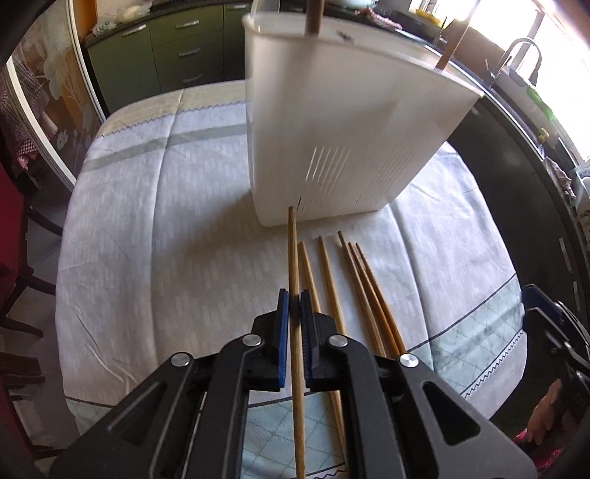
> Pick the farther one: point [359, 293] or the holder at pixel [343, 129]. Use a full sentence.
Checking point [359, 293] against the holder at pixel [343, 129], the farther from the camera turns out to be point [359, 293].
> Tell me how far into the scene point [415, 343] sits, measured from the camera. Use a full sentence.
By my estimate, point [415, 343] is 0.172 meters from the camera.
> Can you tell me which is farther away, point [333, 418] or point [187, 205]? Use a full sentence.
As for point [333, 418] and point [187, 205], the farther away is point [187, 205].
> If you stretched a string from the holder at pixel [343, 129] straight to point [346, 207], how long would it be? Use a full sentence.
The straight-line distance between the holder at pixel [343, 129] and point [346, 207] is 0.099 meters.
